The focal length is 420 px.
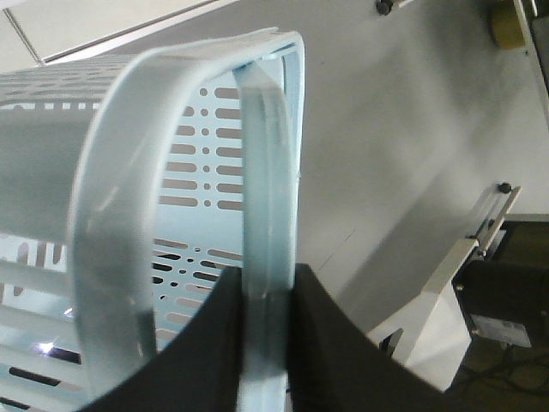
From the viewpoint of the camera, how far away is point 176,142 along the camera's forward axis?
0.351m

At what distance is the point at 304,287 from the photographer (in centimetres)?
10.1

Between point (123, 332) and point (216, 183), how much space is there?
0.259 m

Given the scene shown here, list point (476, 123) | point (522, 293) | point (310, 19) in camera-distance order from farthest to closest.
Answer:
point (476, 123)
point (310, 19)
point (522, 293)

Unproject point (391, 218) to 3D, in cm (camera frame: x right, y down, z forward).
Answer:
(51.1, 12.0, 170.0)

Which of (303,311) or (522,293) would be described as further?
(522,293)

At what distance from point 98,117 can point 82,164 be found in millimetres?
12

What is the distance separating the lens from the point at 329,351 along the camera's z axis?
76mm

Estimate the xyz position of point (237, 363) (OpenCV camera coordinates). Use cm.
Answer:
(-0.6, 3.8, 9.3)

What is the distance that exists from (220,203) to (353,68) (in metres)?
1.383

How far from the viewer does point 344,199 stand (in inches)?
60.33

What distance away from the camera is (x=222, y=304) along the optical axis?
9.3 cm

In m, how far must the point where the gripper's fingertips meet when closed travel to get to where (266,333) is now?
0.016

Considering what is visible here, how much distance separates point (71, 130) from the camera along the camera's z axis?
16.5 centimetres

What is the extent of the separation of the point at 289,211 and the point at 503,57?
2.776m

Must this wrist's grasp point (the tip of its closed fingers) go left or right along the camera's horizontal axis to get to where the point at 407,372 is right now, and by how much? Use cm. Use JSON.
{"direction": "right", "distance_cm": 2.3}

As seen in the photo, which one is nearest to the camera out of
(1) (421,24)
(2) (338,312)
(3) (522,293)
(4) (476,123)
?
(2) (338,312)

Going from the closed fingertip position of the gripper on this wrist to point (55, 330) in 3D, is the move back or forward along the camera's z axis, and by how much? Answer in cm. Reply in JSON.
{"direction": "forward", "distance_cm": 3.3}

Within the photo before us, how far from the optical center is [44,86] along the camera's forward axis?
0.216 metres

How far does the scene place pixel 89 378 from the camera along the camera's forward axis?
0.101 meters

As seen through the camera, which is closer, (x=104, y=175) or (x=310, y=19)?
(x=104, y=175)

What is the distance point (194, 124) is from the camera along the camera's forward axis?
0.344 meters

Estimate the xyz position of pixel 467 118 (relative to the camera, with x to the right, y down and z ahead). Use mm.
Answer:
(1009, -346, 2120)

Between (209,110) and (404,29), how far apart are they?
5.699ft

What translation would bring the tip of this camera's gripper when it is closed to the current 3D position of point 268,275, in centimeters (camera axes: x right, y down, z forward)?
(0.1, -0.8, -1.5)

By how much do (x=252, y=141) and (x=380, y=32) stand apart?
1.790 meters
